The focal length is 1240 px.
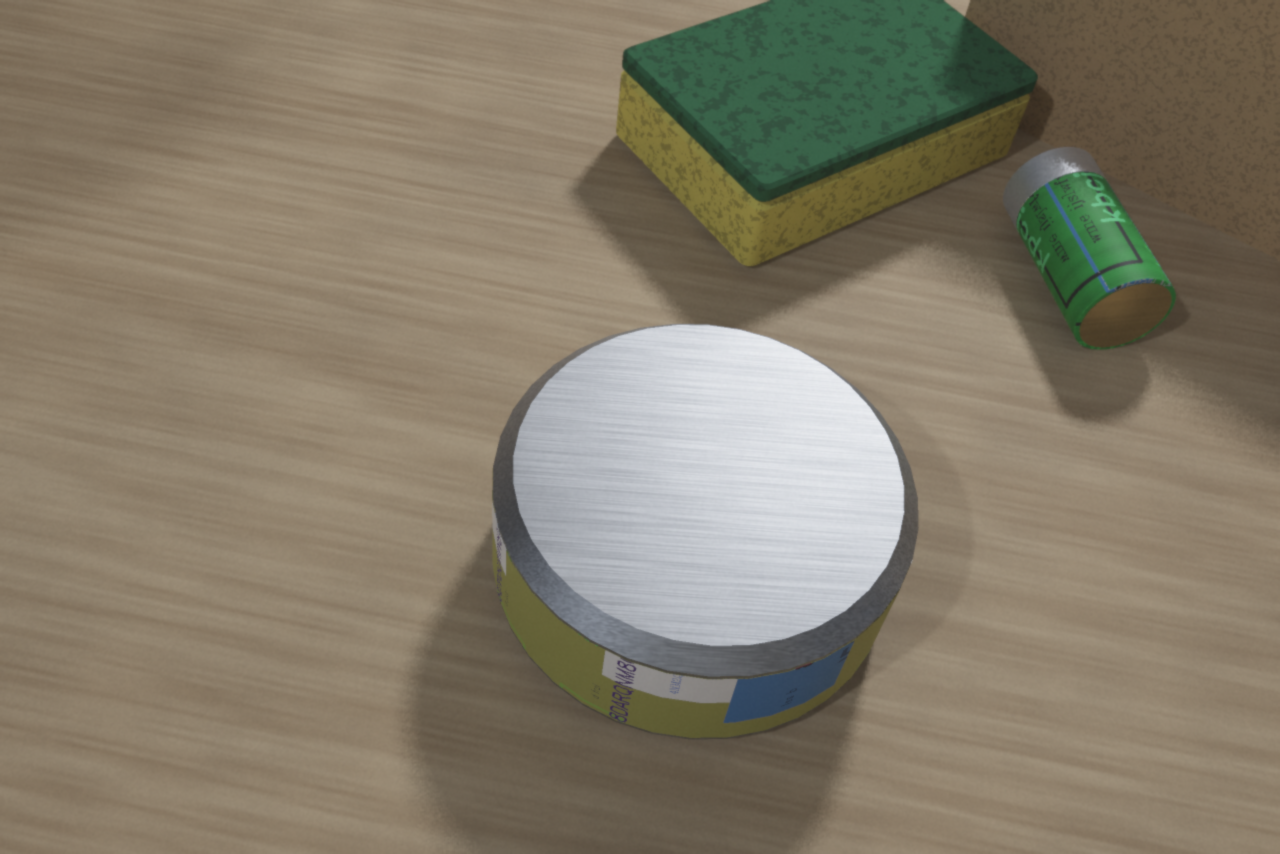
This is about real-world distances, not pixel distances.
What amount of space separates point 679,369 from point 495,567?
0.056 m

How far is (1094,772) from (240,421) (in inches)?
7.83

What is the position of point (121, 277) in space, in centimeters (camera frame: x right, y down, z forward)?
(-12.9, -3.7, 30.8)

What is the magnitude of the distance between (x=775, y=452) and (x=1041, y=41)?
0.180 meters

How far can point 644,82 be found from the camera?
331 millimetres

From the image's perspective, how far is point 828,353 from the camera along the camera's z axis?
0.313 meters

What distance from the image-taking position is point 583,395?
25.3cm

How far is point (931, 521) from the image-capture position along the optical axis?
0.284 meters

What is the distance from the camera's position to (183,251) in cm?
31.5

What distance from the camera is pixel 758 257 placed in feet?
1.069

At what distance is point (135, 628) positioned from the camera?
0.822 ft

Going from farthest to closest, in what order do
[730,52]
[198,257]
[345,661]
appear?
[730,52]
[198,257]
[345,661]

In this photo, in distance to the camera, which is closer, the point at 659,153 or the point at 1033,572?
the point at 1033,572

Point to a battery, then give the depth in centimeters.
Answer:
[1087, 249], 31.1 centimeters

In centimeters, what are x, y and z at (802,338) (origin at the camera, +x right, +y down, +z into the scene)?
(4.1, -2.2, 31.6)

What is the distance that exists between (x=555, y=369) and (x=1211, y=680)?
15.4 centimetres

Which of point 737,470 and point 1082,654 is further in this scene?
point 1082,654

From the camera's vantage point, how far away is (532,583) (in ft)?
0.750
